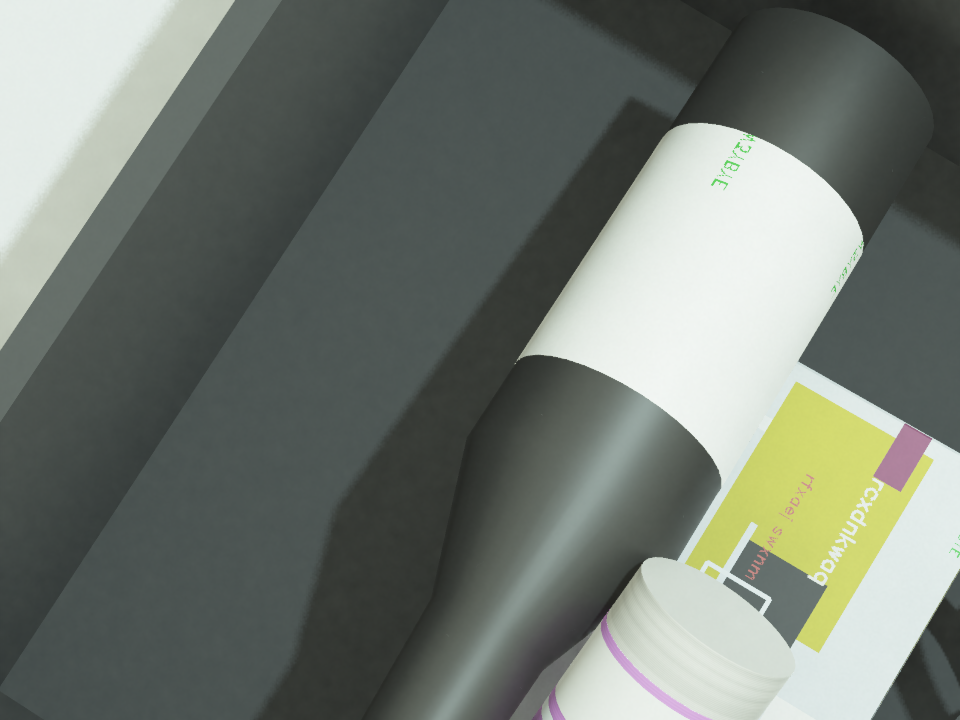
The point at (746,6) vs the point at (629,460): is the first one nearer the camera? no
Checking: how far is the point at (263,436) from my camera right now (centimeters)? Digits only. 66.0
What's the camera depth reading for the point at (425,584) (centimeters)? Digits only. 65.3
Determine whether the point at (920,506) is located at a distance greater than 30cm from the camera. yes
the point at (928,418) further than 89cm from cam no
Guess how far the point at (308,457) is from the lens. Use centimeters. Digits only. 65.9
